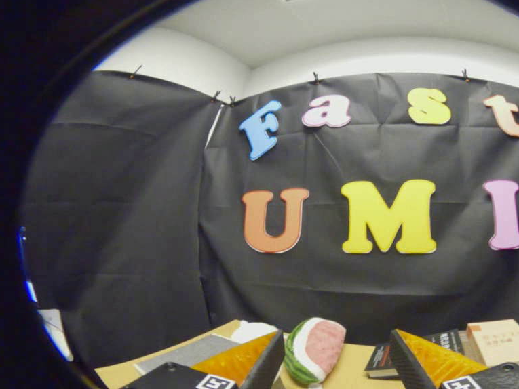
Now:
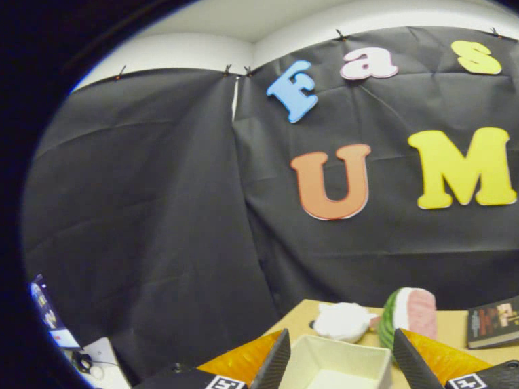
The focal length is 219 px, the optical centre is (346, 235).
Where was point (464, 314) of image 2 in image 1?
[372, 348]
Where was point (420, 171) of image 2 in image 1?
[347, 218]
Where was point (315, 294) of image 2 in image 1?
[246, 317]
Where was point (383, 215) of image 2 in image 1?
[311, 255]
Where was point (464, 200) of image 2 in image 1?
[384, 248]
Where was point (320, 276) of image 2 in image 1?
[252, 301]
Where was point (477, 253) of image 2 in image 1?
[392, 294]
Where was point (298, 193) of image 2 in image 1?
[243, 225]
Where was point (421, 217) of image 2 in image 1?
[344, 259]
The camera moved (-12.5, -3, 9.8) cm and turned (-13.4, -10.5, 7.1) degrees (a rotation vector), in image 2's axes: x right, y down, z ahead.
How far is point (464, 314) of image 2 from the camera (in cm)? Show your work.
Same point in image 1: (372, 348)
Lens distortion: too large to triangulate
Estimated depth ≈ 58.2 cm
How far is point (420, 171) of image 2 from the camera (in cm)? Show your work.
Same point in image 1: (347, 218)
Lens distortion: too large to triangulate
Estimated depth ≈ 69.5 cm
